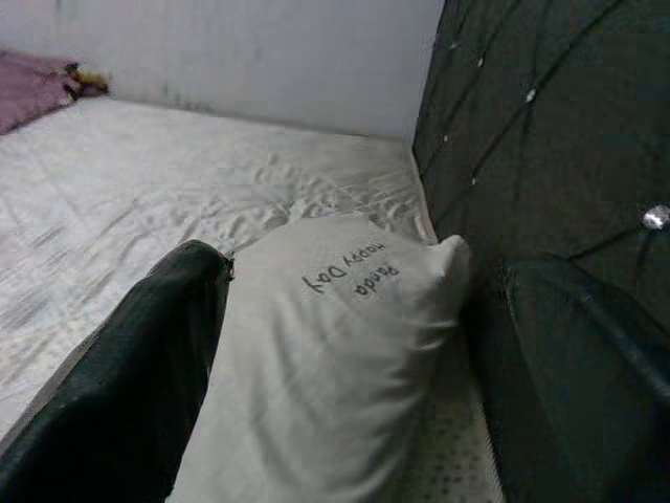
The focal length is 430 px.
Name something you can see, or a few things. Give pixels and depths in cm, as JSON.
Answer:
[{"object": "pillow", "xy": [336, 355], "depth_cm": 39.2}]

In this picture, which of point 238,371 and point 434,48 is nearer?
point 238,371

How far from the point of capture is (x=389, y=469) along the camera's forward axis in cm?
35.4

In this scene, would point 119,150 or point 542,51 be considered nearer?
point 542,51

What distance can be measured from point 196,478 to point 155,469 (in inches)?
10.43

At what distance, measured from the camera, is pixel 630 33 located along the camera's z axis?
369 mm

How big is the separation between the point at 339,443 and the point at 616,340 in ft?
1.014

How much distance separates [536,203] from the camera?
482mm

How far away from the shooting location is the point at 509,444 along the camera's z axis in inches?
18.44

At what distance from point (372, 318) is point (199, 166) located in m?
0.759

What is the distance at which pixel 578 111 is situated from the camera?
1.403ft

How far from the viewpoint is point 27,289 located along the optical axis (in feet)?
2.069

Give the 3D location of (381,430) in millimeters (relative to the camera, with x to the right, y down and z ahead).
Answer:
(39, 157, 370)

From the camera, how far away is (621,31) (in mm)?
383

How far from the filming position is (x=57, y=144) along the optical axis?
3.446 feet

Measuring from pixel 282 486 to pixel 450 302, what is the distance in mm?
322

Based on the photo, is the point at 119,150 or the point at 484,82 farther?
the point at 119,150

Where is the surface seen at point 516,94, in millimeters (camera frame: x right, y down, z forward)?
(246, -210, 580)
